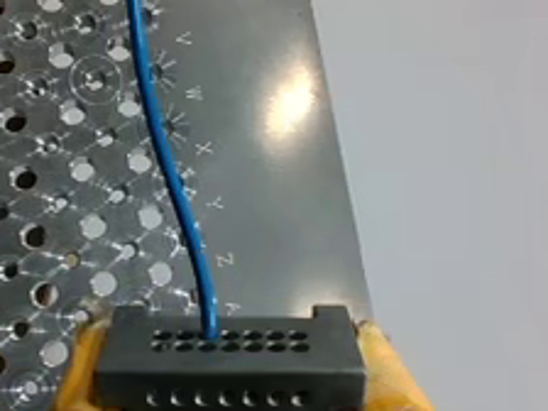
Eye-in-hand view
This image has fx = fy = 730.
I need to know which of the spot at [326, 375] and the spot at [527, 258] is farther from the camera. spot at [527, 258]
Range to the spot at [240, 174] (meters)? 0.261
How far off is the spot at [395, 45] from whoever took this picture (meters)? 0.287
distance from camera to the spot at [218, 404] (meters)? 0.106
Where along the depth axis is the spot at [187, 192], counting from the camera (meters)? 0.255
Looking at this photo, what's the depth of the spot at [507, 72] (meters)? 0.296
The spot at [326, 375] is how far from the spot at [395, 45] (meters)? 0.203
